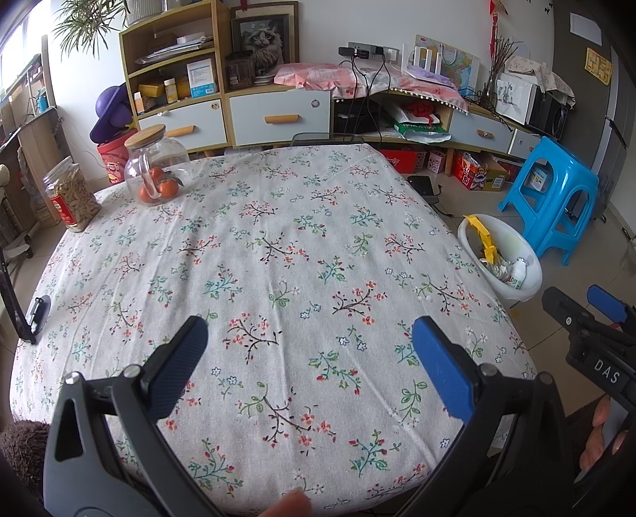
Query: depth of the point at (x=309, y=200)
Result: 0.376m
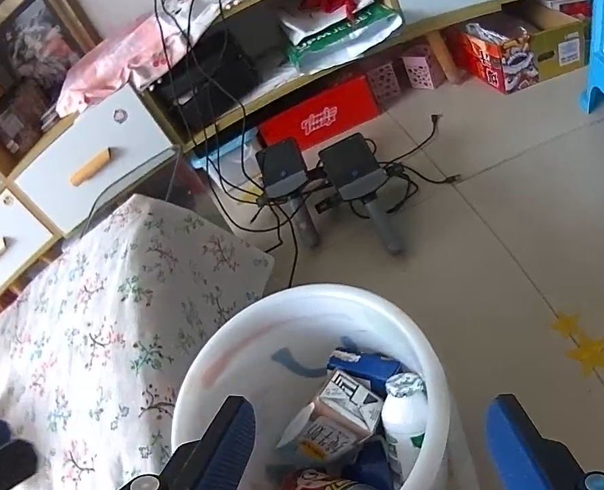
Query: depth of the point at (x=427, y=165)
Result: 0.799m
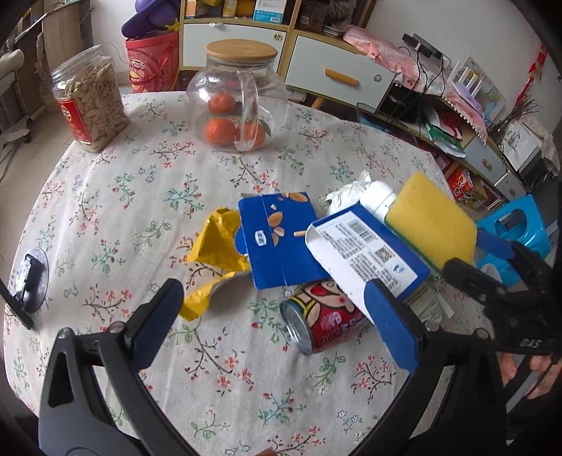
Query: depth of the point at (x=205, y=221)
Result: 0.210m
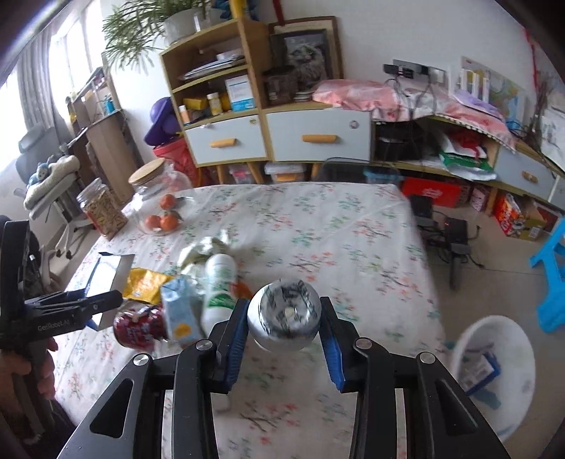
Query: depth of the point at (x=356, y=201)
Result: 0.362m
